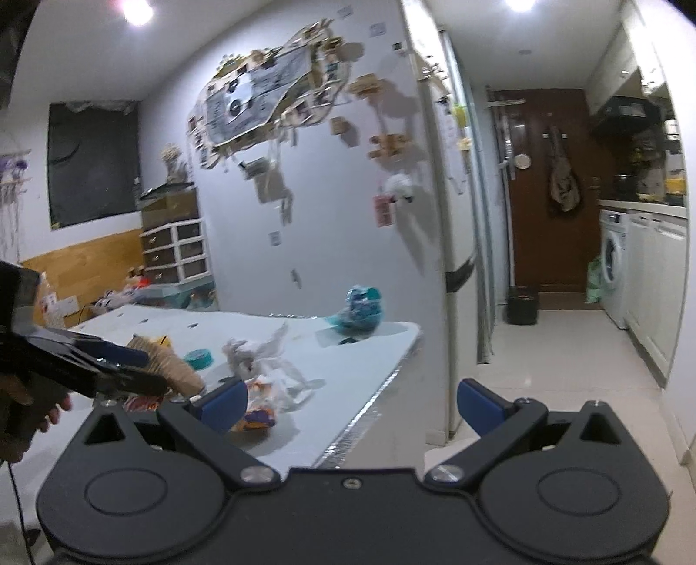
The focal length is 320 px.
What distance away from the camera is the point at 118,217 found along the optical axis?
151.9cm

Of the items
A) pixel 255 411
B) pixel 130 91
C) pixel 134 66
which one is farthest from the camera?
pixel 130 91

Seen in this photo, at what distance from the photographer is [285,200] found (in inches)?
48.24

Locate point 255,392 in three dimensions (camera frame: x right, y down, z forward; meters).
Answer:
(-0.099, 0.089, 0.300)

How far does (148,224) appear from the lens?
1409 millimetres

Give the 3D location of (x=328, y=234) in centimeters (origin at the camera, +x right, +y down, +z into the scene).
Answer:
(-10.2, -25.1, 118.4)

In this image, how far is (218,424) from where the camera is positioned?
0.329 ft

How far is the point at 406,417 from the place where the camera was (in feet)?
1.436

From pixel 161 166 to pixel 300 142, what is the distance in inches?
41.28

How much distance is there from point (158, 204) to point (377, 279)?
1.145m

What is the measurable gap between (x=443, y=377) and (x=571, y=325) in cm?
160.1

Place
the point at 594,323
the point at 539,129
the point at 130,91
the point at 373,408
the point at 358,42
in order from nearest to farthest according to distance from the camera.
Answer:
the point at 373,408 < the point at 358,42 < the point at 130,91 < the point at 594,323 < the point at 539,129

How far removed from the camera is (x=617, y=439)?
0.060m

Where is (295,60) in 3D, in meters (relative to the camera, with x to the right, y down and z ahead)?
(-0.237, -0.946, 0.994)

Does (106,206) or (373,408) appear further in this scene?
(106,206)

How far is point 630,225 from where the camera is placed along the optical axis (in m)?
1.513

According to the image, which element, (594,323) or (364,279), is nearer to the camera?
(364,279)

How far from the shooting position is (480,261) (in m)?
1.592

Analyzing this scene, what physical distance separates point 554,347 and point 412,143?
1.632 metres

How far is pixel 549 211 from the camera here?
2492 mm

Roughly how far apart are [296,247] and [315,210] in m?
0.176

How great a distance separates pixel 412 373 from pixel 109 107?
7.639 feet

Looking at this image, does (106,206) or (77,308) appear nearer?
(77,308)
